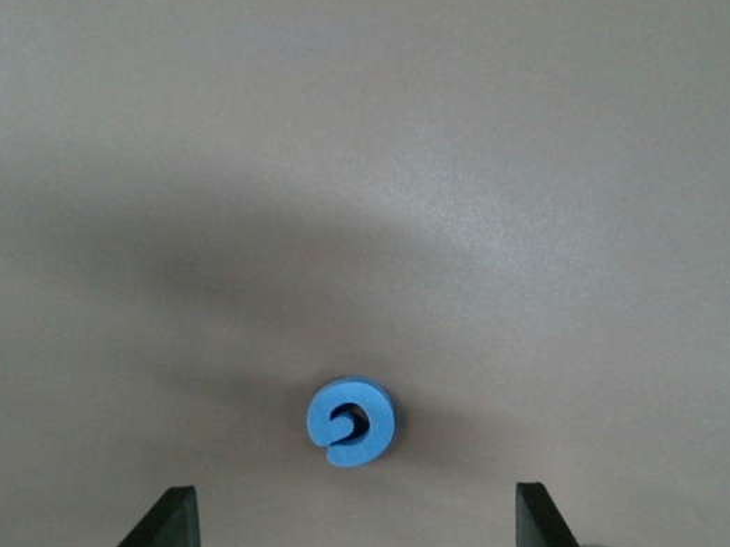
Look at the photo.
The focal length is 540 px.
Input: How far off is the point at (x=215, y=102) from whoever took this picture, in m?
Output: 0.196 meters
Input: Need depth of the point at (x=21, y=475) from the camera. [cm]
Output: 20.4 centimeters
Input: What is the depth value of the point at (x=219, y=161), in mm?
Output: 197 millimeters
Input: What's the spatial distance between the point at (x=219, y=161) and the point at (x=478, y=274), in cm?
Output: 10.2 centimeters
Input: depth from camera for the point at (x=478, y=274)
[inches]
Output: 7.9 inches
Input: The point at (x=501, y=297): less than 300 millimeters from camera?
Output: yes
